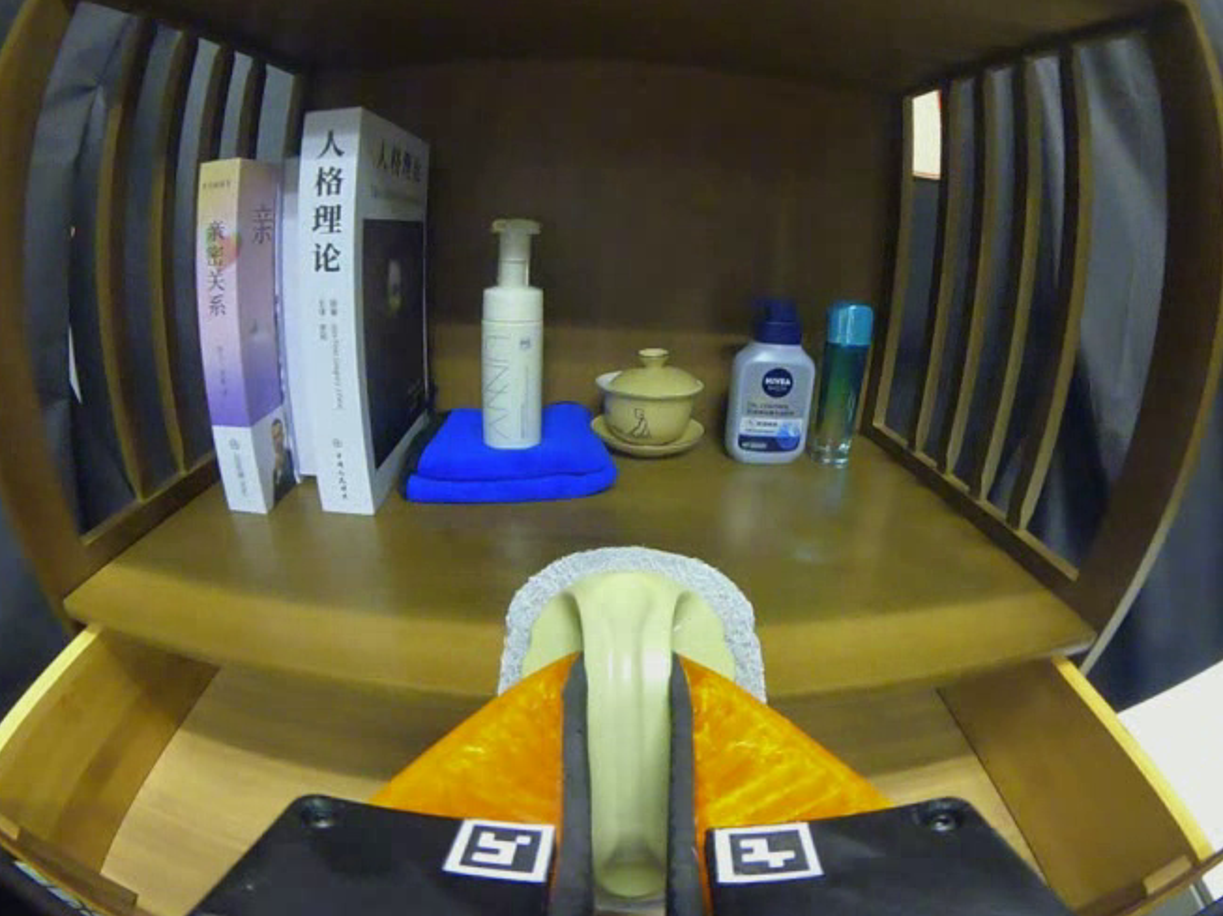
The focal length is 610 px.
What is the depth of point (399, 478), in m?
0.377
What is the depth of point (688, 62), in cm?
43.3
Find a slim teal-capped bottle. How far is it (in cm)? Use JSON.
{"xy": [851, 315], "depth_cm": 42.8}
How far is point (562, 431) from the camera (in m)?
0.447
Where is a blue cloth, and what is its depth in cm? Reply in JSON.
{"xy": [560, 471], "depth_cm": 38.5}
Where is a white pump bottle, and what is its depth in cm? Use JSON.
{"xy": [510, 302], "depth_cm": 40.1}
